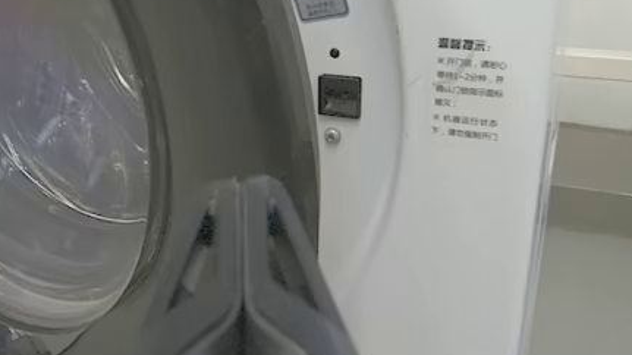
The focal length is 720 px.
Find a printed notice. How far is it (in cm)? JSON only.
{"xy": [471, 71], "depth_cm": 30.9}
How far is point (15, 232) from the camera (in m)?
0.51
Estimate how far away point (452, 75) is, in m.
0.31
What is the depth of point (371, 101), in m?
0.35
